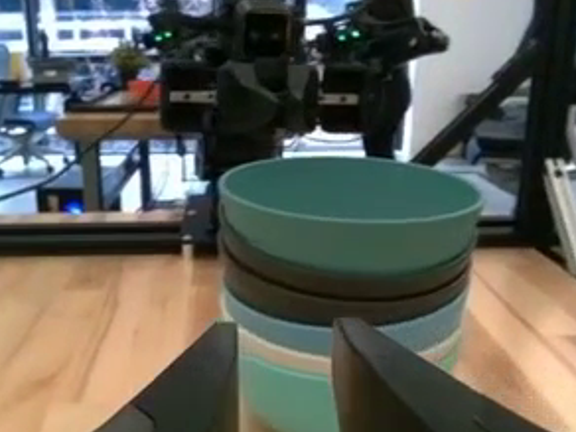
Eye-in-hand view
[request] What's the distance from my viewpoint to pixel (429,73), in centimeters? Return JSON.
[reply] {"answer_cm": 453}
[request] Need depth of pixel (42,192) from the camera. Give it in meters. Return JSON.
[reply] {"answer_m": 2.59}
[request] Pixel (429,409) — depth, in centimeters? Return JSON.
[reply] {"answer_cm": 7}
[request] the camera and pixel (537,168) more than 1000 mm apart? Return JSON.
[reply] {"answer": false}
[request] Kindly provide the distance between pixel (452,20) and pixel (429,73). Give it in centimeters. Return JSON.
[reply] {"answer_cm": 37}
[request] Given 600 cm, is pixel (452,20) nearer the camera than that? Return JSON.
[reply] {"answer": true}
